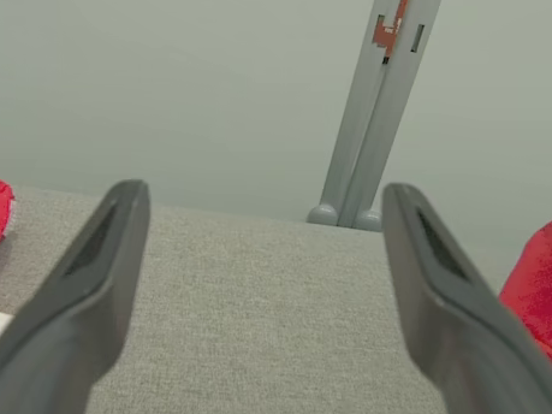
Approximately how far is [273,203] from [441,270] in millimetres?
711

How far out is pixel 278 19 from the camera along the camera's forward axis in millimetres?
681

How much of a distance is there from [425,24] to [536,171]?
269 millimetres

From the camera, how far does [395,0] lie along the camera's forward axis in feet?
2.252

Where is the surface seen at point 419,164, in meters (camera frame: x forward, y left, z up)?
(0.792, -0.191, 0.058)

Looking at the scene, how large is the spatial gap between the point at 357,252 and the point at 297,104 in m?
0.320

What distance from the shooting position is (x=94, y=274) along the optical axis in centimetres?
8.1

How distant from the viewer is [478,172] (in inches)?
31.71

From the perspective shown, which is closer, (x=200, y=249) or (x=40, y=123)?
(x=200, y=249)

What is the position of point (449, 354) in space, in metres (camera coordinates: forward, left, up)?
(0.080, -0.023, -0.019)

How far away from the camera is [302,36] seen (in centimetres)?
69.4

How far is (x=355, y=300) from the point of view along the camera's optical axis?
15.47 inches

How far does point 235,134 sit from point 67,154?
8.49 inches

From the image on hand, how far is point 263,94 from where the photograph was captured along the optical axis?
2.370 feet

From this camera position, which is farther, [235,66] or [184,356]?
[235,66]

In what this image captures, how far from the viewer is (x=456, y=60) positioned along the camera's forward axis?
2.388 ft

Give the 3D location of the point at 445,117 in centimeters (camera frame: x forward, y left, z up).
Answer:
(76.3, -21.9, 11.7)

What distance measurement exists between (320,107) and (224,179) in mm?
157

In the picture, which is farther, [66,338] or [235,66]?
[235,66]

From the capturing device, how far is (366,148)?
2.546 feet

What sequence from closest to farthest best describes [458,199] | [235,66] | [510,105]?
1. [235,66]
2. [510,105]
3. [458,199]

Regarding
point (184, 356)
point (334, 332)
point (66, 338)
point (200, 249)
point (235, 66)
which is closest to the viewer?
point (66, 338)
